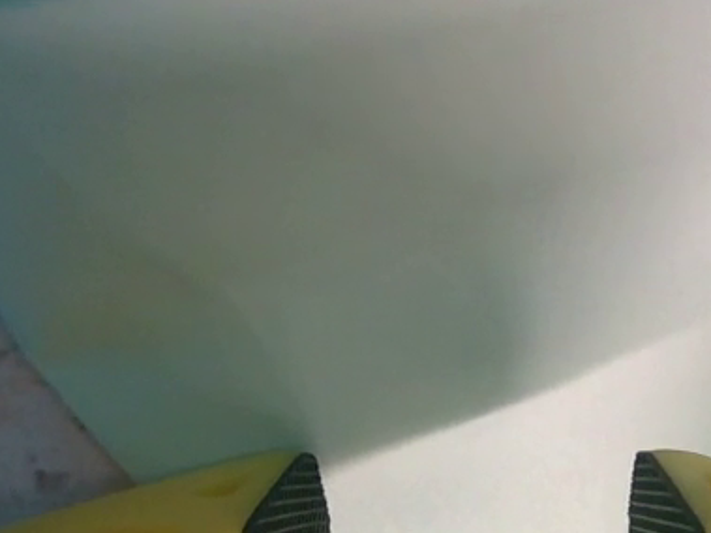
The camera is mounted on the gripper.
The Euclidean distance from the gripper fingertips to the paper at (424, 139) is 4.4 cm.
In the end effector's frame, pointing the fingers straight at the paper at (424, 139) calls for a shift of 0.6 cm left and 3.9 cm up.
